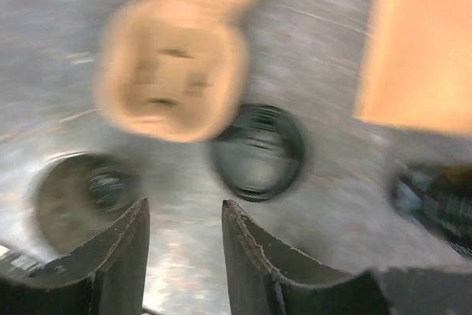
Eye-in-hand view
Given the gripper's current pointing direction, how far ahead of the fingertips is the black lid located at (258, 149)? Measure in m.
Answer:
0.143 m
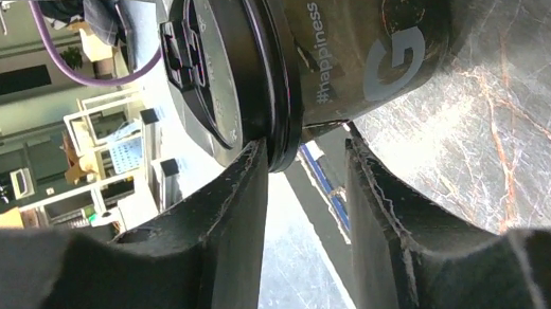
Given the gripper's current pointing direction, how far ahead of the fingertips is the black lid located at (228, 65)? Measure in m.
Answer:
0.009 m
